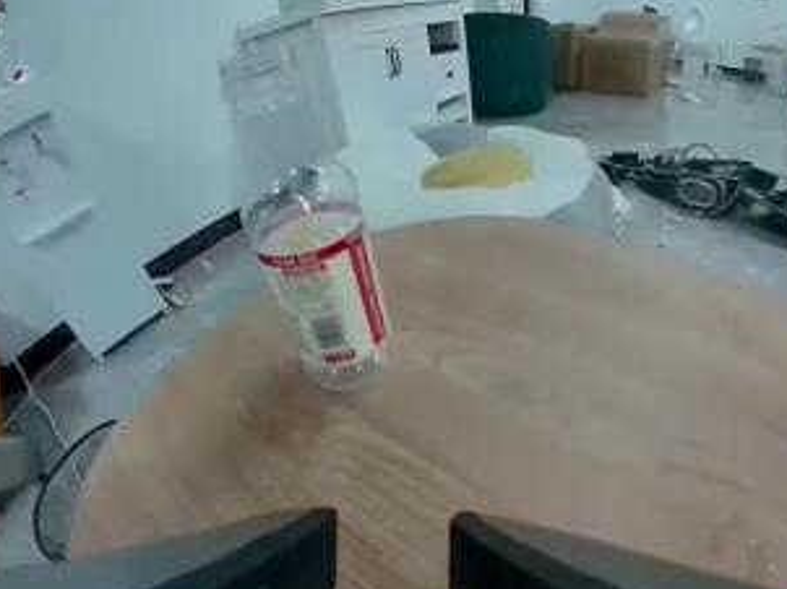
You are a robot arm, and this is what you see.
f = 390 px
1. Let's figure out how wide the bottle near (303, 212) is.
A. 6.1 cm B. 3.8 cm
A.
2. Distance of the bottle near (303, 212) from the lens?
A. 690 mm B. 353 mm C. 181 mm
C.
